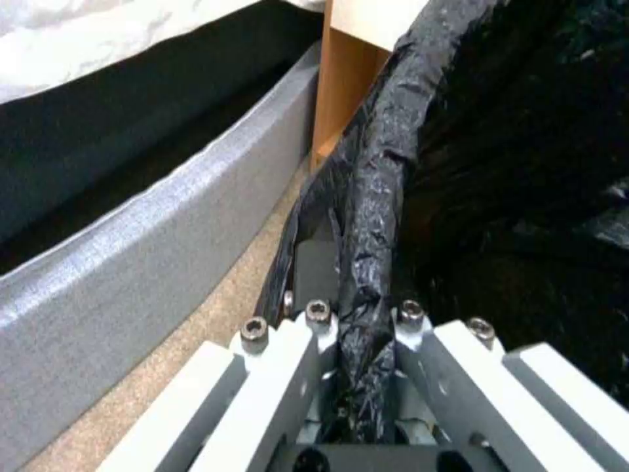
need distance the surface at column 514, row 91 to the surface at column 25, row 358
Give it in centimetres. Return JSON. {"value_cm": 46.4}
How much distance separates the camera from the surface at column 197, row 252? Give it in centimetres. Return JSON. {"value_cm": 48.5}
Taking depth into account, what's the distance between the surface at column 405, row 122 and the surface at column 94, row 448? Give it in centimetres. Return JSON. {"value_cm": 48.9}
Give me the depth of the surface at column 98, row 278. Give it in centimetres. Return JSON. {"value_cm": 36.1}
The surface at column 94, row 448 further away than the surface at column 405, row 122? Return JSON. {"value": true}
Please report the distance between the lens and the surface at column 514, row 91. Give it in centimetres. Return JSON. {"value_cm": 16.8}
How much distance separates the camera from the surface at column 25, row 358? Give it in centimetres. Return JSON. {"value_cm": 33.0}
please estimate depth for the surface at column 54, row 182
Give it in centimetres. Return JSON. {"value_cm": 35.0}
